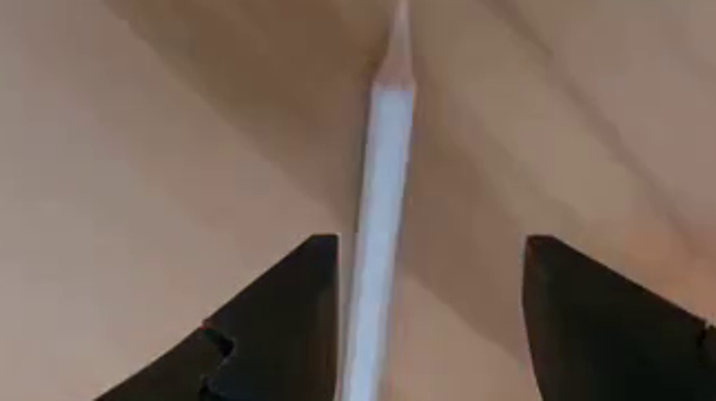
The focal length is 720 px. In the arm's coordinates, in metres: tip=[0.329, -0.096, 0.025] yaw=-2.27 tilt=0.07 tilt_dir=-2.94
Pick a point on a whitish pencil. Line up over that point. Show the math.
Whitish pencil: at (393, 87)
Going straight down, the gripper lands at: (418, 173)
Error right in the image: about -0.006 m
Error up in the image: about 0.018 m
Image right, in the arm's axes = (cos(yaw), sin(yaw)) = (cos(-2.27), sin(-2.27)) = (-0.644, -0.765)
Image up, in the arm's axes = (-sin(yaw), cos(yaw)) = (0.765, -0.644)
Move = error right * image right + error up * image up = -0.006 * (-0.644, -0.765) + 0.018 * (0.765, -0.644) = (0.018, -0.007) m
Goal = tip + move = (0.329, -0.096) + (0.018, -0.007) = (0.347, -0.103) m
Length of the move = sqrt(0.018^2 + (-0.007)^2) = 0.019 m
Already lined up (within 0.02 m)? 0.019 < 0.02, so yes
